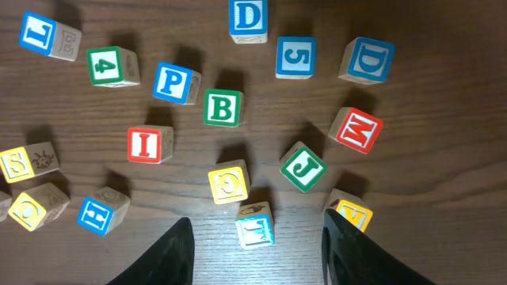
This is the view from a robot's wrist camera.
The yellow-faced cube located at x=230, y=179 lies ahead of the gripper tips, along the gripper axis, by 12 cm.
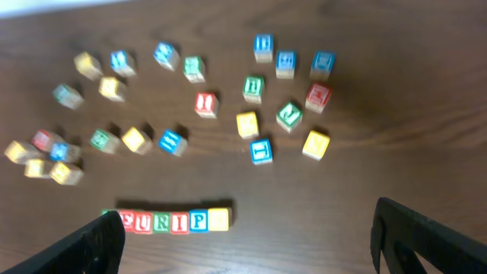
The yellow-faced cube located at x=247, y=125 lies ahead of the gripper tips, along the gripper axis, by 29 cm.
